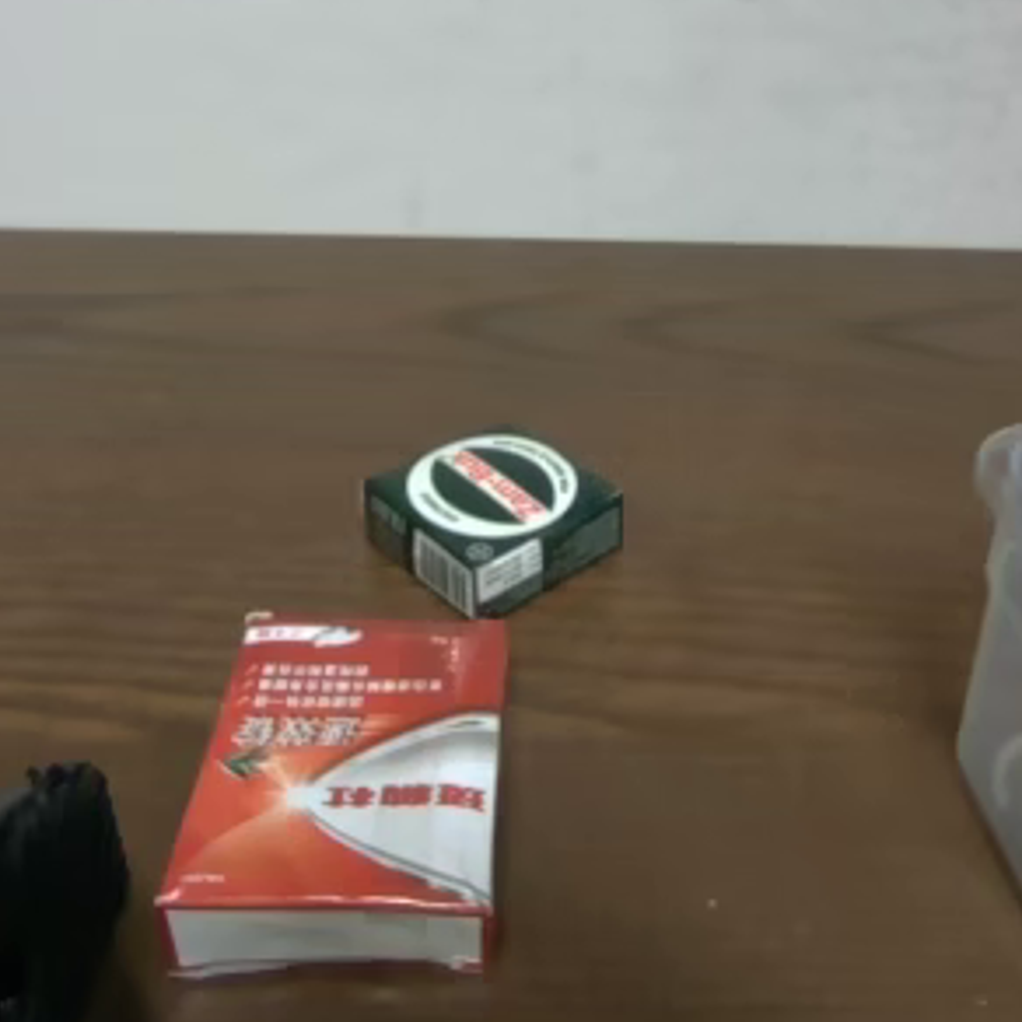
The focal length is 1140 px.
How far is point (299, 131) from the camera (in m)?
0.582
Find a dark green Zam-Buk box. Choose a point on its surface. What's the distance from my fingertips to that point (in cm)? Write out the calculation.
Where the fingertips would meet: pixel (623, 815), depth: about 9.5 cm
Dark green Zam-Buk box: pixel (495, 516), depth: about 36.2 cm
Ahead = object depth - fingertip depth = 36.2 - 9.5 = 26.7 cm
Right of the fingertips: about -4.3 cm
Down from the fingertips: about -0.1 cm
Total distance = sqrt(ahead^2 + right^2 + down^2) = sqrt(26.7^2 + (-4.3)^2 + (-0.1)^2) = 27.0 cm
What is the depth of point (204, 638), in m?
0.347
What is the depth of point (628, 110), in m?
0.585
